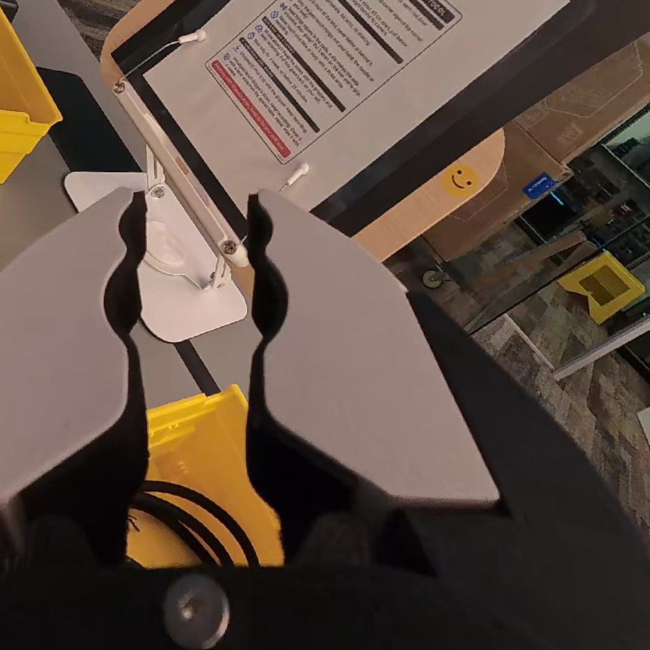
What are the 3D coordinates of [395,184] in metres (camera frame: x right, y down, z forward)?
(0.052, -0.113, 0.439)

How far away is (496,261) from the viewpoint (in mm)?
4176

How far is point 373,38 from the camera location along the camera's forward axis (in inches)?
17.14

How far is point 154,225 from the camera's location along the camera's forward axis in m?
0.596

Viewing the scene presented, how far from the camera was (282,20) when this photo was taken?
17.67 inches

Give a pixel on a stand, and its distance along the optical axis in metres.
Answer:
(344, 53), 0.441 metres

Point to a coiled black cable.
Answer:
(187, 508)

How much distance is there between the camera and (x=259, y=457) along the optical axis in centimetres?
8.0

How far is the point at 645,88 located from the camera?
266.0 centimetres

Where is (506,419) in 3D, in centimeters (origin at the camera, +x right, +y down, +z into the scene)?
(2.2, 1.1, 8.3)

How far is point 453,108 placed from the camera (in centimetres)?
42.6

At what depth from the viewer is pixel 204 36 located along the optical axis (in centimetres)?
46.0
